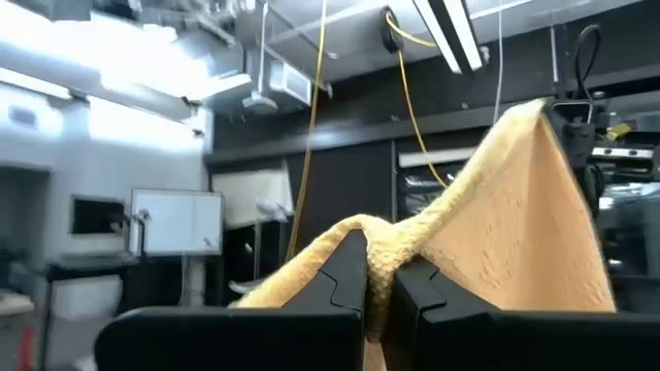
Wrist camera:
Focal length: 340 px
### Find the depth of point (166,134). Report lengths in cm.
368.7 cm

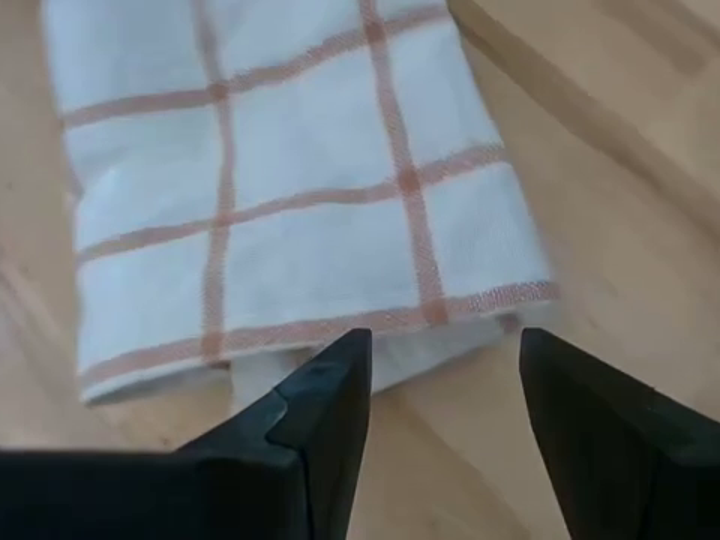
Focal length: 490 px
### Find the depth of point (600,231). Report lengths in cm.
15.9 cm

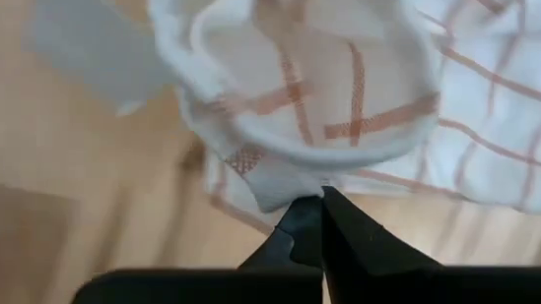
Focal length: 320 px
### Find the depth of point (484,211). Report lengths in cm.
30.2 cm

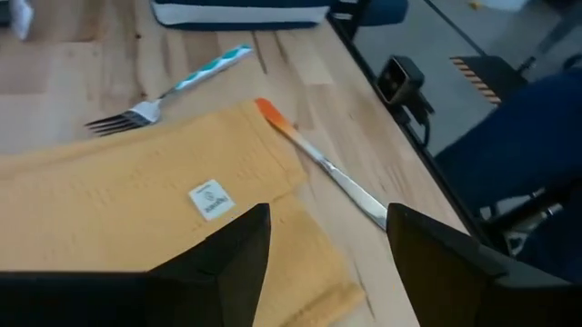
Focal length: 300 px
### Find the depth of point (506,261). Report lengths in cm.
6.2 cm

